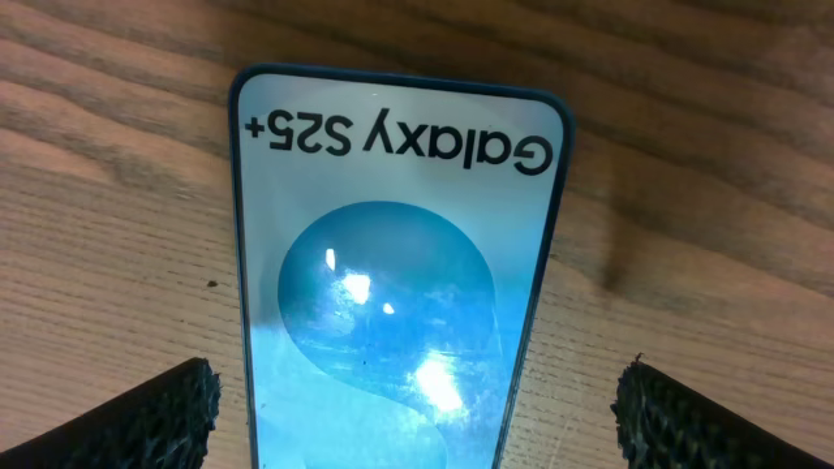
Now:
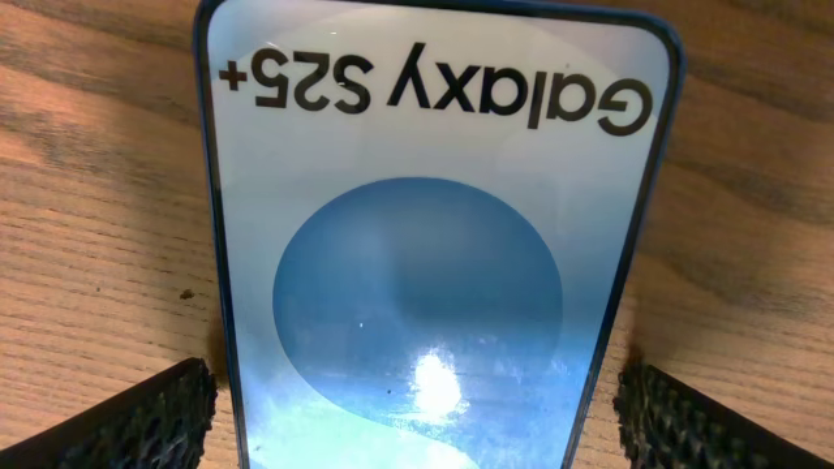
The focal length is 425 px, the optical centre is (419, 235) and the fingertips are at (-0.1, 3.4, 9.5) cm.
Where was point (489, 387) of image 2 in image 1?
[441, 361]
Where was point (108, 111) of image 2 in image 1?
[163, 146]
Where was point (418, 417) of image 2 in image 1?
[387, 384]
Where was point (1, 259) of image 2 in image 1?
[75, 253]
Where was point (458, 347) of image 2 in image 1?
[416, 329]
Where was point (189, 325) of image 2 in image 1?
[213, 307]
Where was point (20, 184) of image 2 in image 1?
[94, 197]
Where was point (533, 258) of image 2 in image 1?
[471, 263]
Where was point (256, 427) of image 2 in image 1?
[262, 389]
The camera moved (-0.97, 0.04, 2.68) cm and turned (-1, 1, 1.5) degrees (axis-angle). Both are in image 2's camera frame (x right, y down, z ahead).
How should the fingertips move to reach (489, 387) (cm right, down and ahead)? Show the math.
Same point in image 1: (441, 361)
Lens distortion: small
Without the rotation = (441, 361) rotated by (1, -1, -1.5) degrees = (437, 352)
Disparity in x = 437 - 489 = -52 px
Pixels from centre = 437 - 419 = 18 px
Depth = (focal length · move right - pixels from centre · move ahead) / disparity = (425 · (-0.97) - 18 · 2.68) / (-52) = (-412.25 - 48.24) / (-52) = -460.49 / (-52) = 8.9 cm
Right of the camera = (x - centre x) · depth / focal length = (489 - 419) · 8.9 / 425 = 1.5 cm
Down from the camera = (y - centre y) · depth / focal length = (387 - 235) · 8.9 / 425 = 3.2 cm
Offset = (right, down, depth) - fingertips = (1.5, 3.2, 8.9) - (-0.1, 3.4, 9.5) = (1.6, -0.2, -0.6) cm
Would the fingertips close on that exact spot? yes
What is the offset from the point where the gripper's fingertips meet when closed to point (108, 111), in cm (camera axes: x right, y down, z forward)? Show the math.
Same point in image 1: (163, 146)
Lens distortion: small
Without the rotation = (163, 146) rotated by (1, -1, -1.5) degrees = (149, 144)
Disparity in x = 149 - 108 = 41 px
Pixels from centre = 149 - 419 = -270 px
Depth = (focal length · move right - pixels from centre · move ahead) / disparity = (425 · (-0.97) - (-270) · 2.68) / 41 = (-412.25 - (-723.6)) / 41 = 311.35 / 41 = 7.6 cm
Right of the camera ≈ -5.7 cm
Down from the camera ≈ -2.3 cm
Offset = (right, down, depth) - fingertips = (-5.7, -2.3, 7.6) - (-0.1, 3.4, 9.5) = (-5.6, -5.7, -1.9) cm
Would the fingertips close on that exact spot? no
